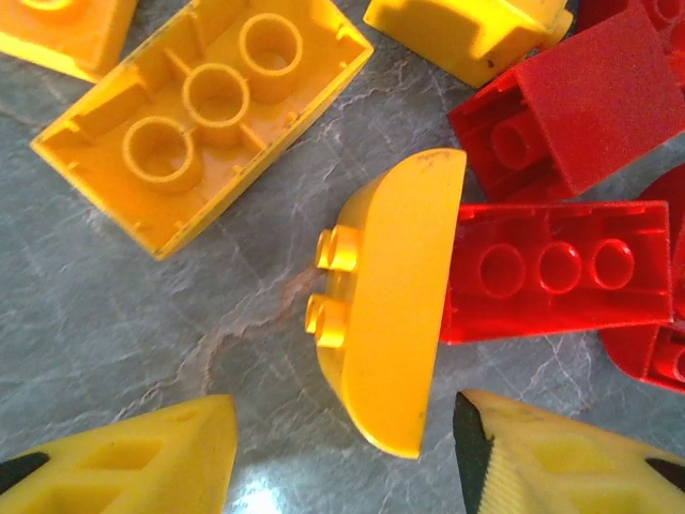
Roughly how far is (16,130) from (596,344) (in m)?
0.169

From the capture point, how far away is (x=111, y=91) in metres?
0.081

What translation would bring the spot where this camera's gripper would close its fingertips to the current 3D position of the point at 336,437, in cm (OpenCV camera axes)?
(-0.1, 1.4, 2.0)

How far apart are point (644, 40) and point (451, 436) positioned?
0.111m

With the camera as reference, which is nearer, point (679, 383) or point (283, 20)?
point (283, 20)

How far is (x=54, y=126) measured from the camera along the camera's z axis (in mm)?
78

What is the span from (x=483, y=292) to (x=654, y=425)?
0.293 ft

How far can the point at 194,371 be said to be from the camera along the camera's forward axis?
0.346 feet

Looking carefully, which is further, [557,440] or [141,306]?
[141,306]

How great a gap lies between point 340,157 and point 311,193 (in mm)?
13

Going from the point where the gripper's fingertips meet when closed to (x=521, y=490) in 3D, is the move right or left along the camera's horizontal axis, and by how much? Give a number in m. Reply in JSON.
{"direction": "right", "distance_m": 0.025}

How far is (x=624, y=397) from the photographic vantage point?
0.132 metres

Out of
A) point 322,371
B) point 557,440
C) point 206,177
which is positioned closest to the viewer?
point 557,440

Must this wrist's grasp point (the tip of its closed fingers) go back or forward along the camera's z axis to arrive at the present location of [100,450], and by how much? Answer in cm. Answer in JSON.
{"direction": "back", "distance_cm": 2.4}

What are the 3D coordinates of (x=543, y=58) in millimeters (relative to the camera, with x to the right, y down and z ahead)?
(45, -43, 91)

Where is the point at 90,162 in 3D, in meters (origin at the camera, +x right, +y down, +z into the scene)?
(-0.048, -0.018, 0.081)

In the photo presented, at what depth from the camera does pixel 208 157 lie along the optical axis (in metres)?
0.091

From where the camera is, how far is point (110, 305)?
0.101 metres

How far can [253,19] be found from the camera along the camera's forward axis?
0.086m

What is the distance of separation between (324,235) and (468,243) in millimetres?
34

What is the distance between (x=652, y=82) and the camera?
97 millimetres

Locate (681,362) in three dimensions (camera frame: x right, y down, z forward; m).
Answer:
(0.091, 0.028, 0.111)

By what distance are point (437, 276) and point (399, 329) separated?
0.013m

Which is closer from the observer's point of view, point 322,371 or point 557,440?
point 557,440

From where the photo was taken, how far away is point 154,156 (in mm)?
86

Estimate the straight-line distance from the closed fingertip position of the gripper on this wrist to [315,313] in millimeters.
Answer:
23

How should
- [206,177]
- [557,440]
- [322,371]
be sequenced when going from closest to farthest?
[557,440] < [206,177] < [322,371]
